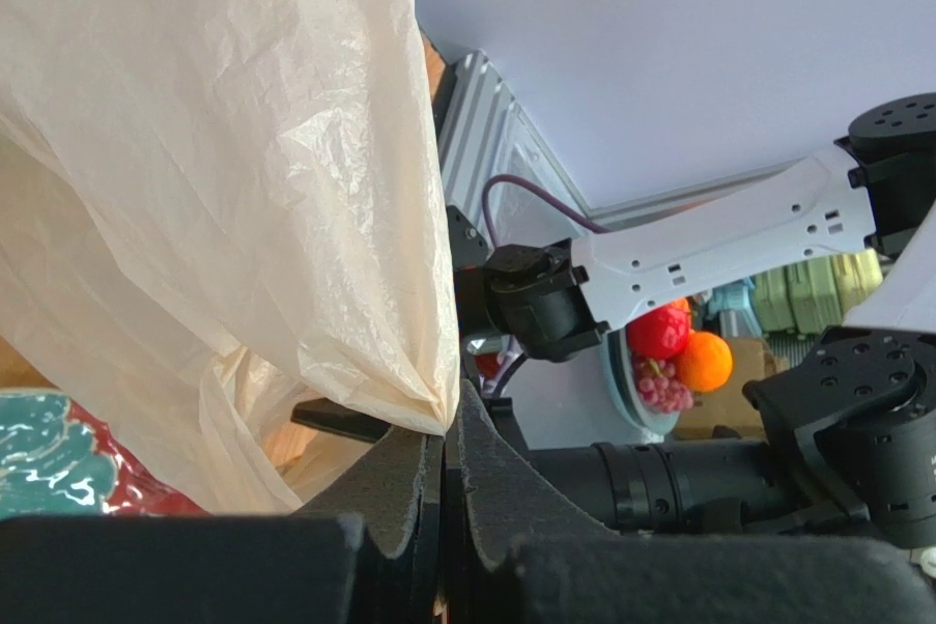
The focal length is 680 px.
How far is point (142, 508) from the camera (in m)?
0.349
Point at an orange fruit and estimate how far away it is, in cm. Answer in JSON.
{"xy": [703, 364], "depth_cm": 84.7}
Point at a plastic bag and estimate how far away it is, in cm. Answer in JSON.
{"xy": [150, 92], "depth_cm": 12.0}
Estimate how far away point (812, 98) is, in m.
0.697
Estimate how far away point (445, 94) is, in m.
0.706
